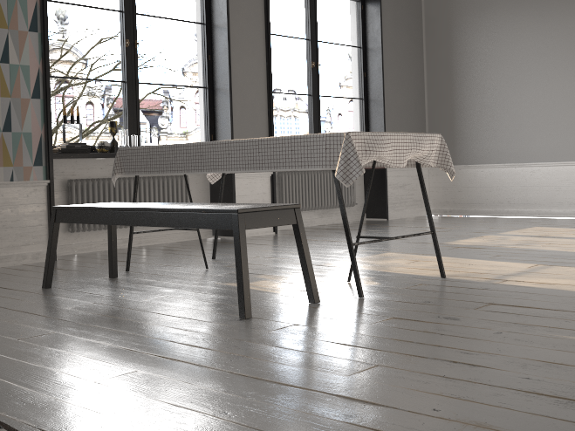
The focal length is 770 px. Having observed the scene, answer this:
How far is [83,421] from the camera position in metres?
1.99

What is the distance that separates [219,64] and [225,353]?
479cm

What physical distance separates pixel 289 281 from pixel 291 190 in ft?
12.2

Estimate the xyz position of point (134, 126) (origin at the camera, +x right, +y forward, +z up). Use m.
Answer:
(-1.29, 6.56, 0.75)

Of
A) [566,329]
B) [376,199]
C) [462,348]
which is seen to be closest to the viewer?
[462,348]

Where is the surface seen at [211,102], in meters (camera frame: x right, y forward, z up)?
(-0.70, 7.15, 1.05)

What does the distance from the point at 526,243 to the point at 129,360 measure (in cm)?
385

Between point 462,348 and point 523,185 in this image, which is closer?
point 462,348

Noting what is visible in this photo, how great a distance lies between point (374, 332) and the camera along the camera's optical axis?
2881 mm

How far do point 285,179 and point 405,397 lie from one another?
5.85m

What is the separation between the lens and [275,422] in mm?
1921

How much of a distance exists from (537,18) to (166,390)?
7215 millimetres

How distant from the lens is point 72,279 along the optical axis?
186 inches

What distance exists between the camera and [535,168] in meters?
8.36

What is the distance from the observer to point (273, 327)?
306 centimetres

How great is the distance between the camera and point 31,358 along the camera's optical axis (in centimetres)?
273

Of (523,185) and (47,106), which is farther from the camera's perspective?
(523,185)

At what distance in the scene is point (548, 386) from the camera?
210 centimetres

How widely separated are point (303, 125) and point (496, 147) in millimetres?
44483

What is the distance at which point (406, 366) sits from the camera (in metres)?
2.39

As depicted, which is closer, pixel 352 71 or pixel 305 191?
pixel 305 191

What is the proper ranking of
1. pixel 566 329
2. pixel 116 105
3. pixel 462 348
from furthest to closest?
pixel 116 105 → pixel 566 329 → pixel 462 348

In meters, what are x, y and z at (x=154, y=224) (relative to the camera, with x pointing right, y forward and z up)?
(-0.63, 3.70, -0.04)
